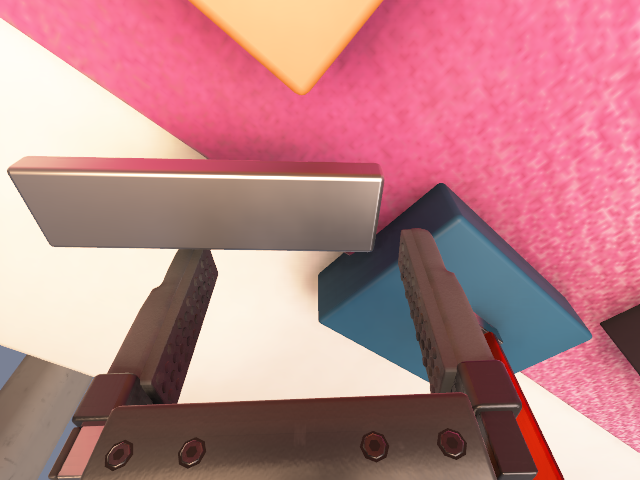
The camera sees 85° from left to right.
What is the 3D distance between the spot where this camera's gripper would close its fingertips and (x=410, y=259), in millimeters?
39

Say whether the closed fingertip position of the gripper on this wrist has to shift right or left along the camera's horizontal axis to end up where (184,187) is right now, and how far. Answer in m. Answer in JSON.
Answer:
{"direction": "left", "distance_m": 0.035}

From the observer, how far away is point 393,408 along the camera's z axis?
0.210 feet

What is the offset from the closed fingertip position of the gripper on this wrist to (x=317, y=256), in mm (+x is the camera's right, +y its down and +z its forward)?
(4, 6, 94)

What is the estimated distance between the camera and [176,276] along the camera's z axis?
11.1 centimetres

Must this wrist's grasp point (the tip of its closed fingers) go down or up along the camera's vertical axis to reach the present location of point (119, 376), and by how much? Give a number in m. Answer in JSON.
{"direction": "down", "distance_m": 0.027}

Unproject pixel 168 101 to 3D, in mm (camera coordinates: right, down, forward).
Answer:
(-67, -62, 156)

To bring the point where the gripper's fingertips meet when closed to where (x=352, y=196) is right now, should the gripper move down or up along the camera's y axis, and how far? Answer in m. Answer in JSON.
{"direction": "up", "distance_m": 0.018}

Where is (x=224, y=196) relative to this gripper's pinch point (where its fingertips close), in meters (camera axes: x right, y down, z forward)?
(-0.023, -0.018, -0.025)

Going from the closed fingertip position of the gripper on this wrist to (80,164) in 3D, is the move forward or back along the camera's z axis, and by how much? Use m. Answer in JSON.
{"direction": "back", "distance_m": 0.028}

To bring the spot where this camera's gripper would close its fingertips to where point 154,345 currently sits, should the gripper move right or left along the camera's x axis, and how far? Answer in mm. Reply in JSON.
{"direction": "left", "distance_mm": 38}

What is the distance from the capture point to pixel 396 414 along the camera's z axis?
0.207 feet

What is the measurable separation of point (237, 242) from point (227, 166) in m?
0.026

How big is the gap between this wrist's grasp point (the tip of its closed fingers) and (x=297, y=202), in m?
0.029

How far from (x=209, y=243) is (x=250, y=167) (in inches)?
1.21

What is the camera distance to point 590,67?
148 millimetres

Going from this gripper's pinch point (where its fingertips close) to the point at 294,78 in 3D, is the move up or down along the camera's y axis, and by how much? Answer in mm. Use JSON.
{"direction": "up", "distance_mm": 46}

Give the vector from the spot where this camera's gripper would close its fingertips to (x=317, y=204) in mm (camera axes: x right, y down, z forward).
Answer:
(5, -15, -23)

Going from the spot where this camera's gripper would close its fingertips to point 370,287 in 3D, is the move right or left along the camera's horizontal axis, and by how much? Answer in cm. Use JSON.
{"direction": "right", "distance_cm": 3.2}

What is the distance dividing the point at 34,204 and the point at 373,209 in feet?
0.340
